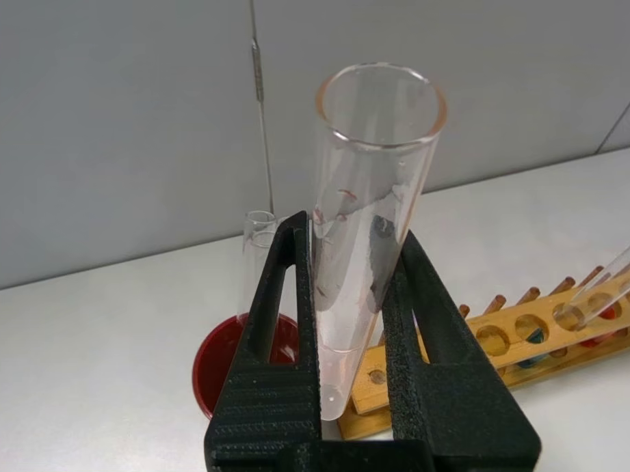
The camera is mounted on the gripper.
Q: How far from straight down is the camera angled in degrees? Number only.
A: 37
